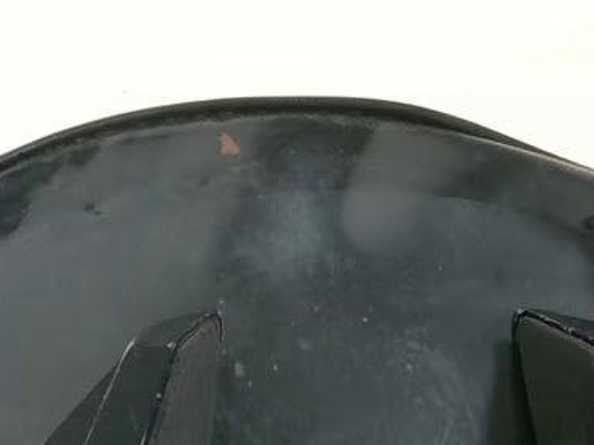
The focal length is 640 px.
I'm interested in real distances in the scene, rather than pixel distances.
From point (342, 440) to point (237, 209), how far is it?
0.05 meters

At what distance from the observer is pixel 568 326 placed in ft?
0.30

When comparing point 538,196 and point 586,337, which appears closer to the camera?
point 586,337

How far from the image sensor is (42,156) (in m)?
0.14

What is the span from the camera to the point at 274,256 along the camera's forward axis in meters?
0.12

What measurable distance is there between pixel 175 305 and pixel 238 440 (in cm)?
3.0

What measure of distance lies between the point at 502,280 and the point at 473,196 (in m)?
0.02

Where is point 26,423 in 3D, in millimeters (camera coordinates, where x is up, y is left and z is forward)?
(-35, 47, 108)

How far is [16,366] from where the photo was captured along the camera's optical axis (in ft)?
0.38

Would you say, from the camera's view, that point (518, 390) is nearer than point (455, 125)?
Yes

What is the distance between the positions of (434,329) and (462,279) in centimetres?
1.1

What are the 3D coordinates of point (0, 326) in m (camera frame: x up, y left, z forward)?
(-0.020, 0.056, 0.122)

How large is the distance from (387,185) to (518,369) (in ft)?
0.15

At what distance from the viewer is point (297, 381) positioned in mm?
107

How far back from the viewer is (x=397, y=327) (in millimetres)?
110

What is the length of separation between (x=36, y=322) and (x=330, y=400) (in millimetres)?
59

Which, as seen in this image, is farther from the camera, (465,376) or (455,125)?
(455,125)

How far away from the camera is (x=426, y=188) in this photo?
127mm

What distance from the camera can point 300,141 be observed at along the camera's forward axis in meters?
0.14

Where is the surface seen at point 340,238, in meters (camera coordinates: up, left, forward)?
(-0.003, -0.008, 0.124)

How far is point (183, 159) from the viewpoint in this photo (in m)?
0.14
